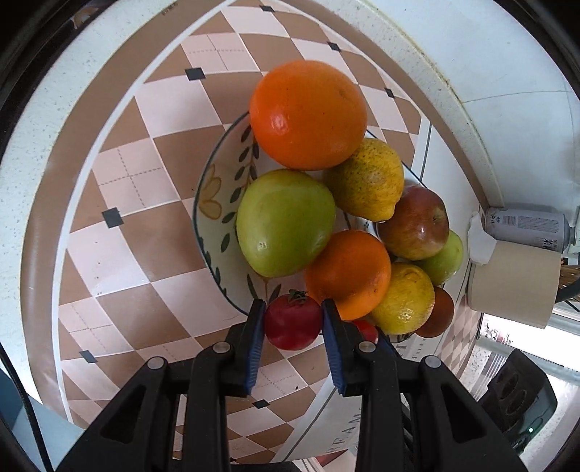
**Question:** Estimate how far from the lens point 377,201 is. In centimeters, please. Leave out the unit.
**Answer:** 13

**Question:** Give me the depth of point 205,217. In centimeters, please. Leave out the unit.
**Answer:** 12

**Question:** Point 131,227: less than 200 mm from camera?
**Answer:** yep

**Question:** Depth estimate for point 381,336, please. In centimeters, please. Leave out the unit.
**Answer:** 16

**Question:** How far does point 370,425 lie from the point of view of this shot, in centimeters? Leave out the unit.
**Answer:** 4

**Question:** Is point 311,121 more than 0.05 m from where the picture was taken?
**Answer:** yep

